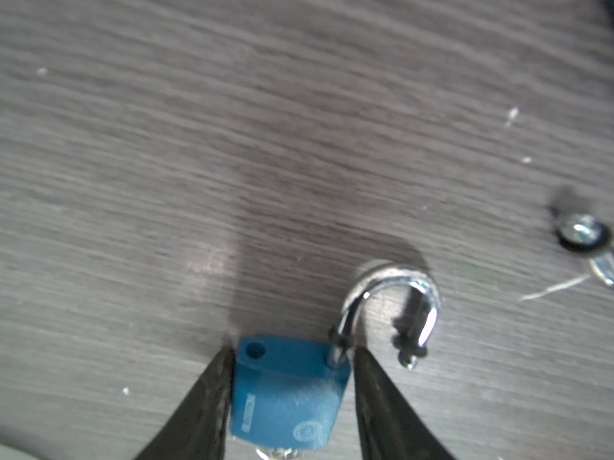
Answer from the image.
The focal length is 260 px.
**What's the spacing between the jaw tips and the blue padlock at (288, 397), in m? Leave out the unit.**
0.013

